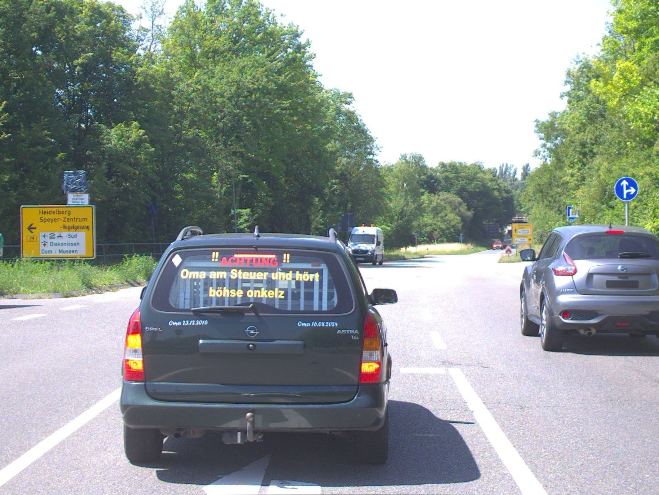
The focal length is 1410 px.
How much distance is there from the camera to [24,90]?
58259mm

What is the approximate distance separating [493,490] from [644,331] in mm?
8201

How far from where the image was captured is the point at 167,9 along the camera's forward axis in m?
75.6

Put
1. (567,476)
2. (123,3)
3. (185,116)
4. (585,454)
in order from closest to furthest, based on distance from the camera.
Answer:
(567,476), (585,454), (123,3), (185,116)

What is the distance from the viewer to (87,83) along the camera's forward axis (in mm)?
68502

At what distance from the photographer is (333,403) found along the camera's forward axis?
8.04 meters

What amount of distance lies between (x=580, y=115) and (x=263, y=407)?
62.1 m

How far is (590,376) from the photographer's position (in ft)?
50.3

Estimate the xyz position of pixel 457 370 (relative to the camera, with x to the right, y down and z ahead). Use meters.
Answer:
(1.38, 1.31, 15.19)

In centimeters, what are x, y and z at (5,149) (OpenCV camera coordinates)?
(-1278, -386, 5574)

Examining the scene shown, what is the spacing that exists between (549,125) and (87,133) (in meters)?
24.6

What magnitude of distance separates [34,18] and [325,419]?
2059 inches

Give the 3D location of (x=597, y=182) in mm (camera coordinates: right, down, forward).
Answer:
(12026, -2902, 63206)

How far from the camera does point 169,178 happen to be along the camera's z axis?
66.6 metres

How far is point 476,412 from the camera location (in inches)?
463

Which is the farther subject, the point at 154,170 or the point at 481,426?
the point at 154,170

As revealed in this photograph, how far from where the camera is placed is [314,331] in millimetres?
8109

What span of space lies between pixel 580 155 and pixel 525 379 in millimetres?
53195

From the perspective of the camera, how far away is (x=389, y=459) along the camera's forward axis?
847 cm

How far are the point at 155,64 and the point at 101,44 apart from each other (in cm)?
279

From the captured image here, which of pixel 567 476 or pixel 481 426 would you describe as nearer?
pixel 567 476

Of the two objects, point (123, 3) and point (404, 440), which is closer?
point (404, 440)

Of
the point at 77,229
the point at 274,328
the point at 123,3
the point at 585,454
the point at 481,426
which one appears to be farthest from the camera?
the point at 123,3
